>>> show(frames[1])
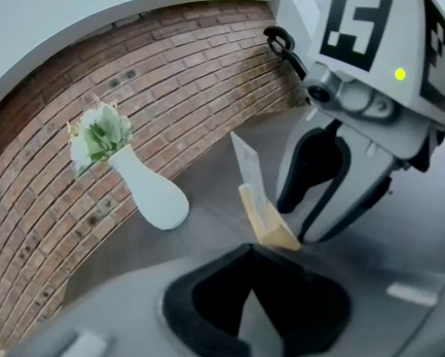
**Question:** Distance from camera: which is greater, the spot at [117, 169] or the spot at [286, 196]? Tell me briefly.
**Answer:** Probably the spot at [117, 169].

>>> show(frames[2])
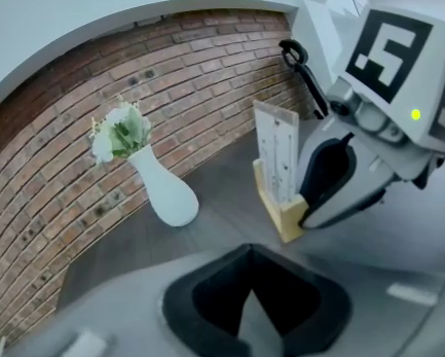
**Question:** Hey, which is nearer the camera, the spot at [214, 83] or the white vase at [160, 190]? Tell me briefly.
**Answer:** Going with the white vase at [160, 190].

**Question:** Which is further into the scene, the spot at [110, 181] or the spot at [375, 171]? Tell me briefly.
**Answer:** The spot at [110, 181].

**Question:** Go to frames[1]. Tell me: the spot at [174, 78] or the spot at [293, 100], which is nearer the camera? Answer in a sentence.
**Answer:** The spot at [174, 78] is closer.

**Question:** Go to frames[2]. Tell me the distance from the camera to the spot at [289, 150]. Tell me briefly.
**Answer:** Estimated at 0.117 metres.

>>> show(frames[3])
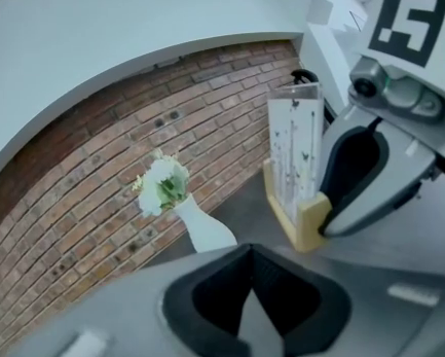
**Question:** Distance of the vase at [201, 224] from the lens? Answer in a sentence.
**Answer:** It's about 0.374 metres away.

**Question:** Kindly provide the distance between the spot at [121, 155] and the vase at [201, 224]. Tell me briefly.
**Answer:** approx 0.446 metres

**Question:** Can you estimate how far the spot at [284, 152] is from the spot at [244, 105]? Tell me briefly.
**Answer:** Approximately 0.709 metres.

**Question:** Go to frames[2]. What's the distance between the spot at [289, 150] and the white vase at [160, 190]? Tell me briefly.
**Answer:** About 0.303 metres apart.

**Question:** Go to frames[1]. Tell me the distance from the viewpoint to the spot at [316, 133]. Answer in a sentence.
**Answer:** The depth is 0.123 metres.

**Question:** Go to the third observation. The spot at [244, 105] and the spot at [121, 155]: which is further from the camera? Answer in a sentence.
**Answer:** The spot at [244, 105], it's more distant.

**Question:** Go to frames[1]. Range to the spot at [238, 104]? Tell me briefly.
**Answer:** Close to 0.745 metres.

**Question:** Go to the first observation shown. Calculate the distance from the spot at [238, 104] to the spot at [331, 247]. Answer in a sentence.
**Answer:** It comes to 0.759 metres.

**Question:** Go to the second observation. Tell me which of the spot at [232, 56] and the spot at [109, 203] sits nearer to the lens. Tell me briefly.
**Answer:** The spot at [109, 203].

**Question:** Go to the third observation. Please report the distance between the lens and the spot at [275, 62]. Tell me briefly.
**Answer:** Close to 0.810 metres.

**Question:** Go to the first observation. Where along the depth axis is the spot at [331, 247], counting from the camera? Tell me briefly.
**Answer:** Around 0.150 metres.

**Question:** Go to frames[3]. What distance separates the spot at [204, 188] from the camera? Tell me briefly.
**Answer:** About 0.705 metres.

